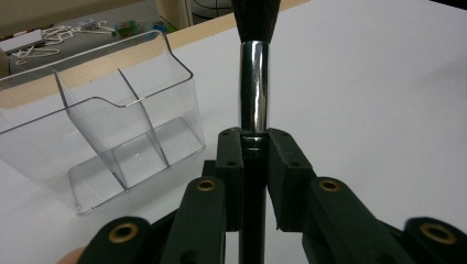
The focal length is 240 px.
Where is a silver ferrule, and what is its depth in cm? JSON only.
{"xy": [254, 48], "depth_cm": 8.1}
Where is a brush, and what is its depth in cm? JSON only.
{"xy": [254, 12], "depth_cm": 8.6}
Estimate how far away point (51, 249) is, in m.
0.180
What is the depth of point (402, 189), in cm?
19.7
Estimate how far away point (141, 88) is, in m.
0.213
